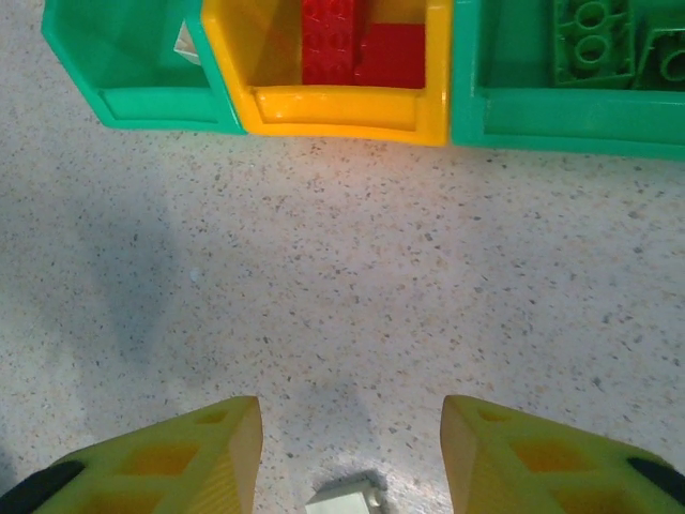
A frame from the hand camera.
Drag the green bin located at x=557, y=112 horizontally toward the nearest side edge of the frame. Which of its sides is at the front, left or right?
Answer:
right
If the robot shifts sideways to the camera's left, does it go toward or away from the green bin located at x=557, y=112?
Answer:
away from
